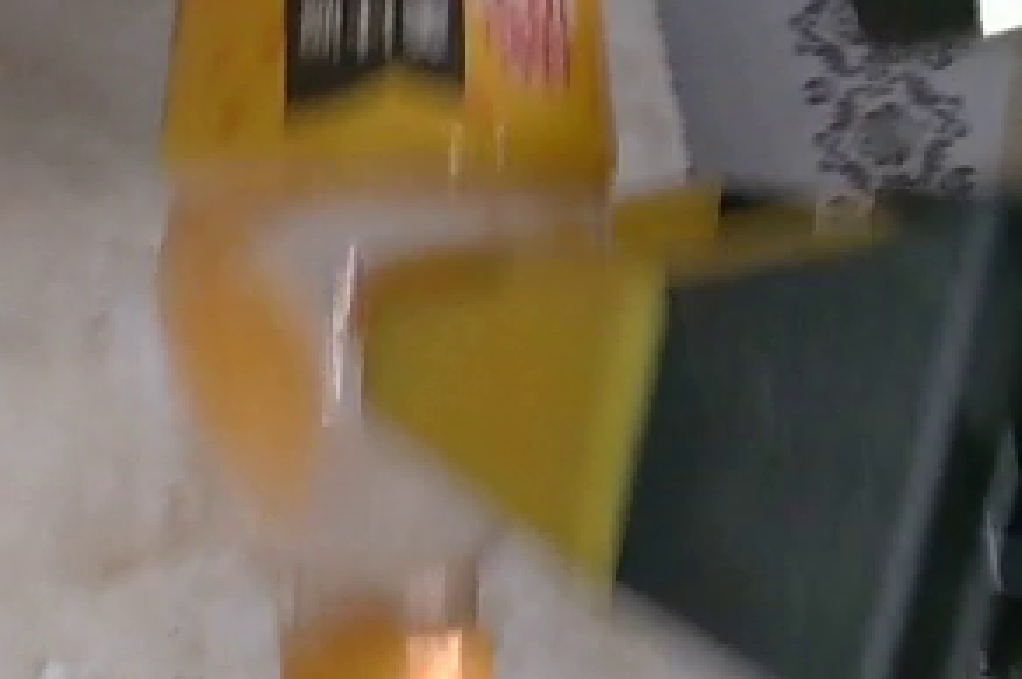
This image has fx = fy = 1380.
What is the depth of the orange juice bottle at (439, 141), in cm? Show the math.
Actual span ≈ 5.9 cm
Endpoints: (165, 135), (610, 145)
Span in the image = sqrt((610 - 165)^2 + (145 - 135)^2) = 445 px
Distance = focal length * actual span / span in the image = 1380 * 5.9 / 445 = 18.3 cm
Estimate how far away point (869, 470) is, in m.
0.144
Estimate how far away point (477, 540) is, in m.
0.189
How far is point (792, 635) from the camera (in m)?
0.147
